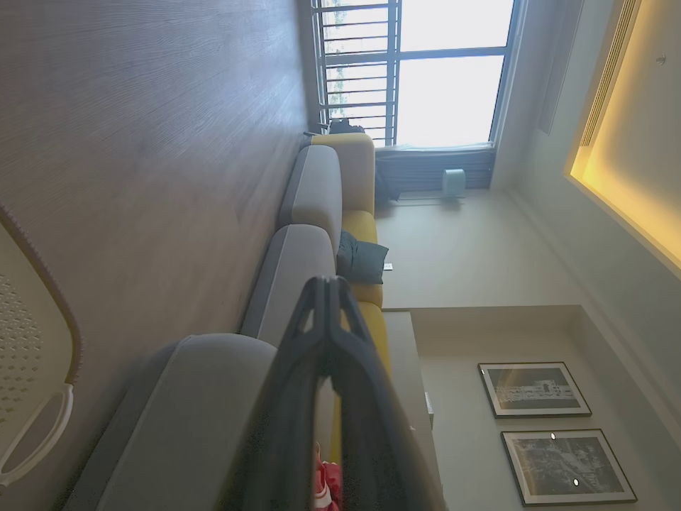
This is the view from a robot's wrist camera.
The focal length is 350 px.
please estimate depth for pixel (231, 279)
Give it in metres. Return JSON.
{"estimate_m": 1.34}
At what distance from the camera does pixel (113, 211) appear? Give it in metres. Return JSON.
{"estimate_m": 0.69}
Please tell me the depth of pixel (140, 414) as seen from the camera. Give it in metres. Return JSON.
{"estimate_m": 0.59}
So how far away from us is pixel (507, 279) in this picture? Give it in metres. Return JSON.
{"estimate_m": 2.78}
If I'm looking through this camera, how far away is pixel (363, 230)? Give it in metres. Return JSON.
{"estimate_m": 2.77}
